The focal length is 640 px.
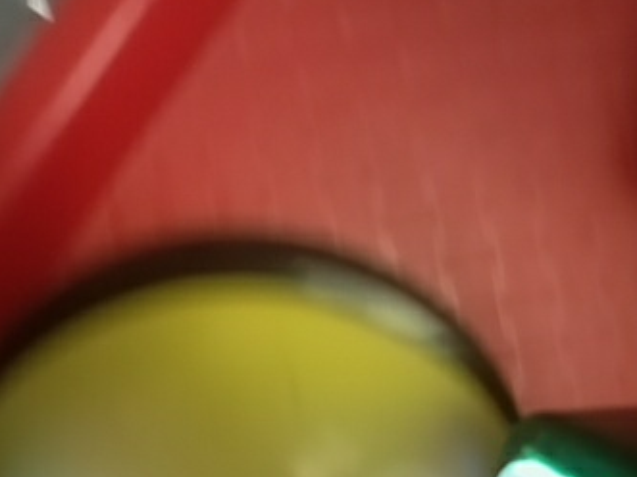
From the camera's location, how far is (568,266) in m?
0.109

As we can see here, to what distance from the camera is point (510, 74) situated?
0.110 meters

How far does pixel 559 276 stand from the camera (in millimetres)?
109

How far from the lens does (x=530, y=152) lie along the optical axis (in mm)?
110

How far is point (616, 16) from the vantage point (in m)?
0.113
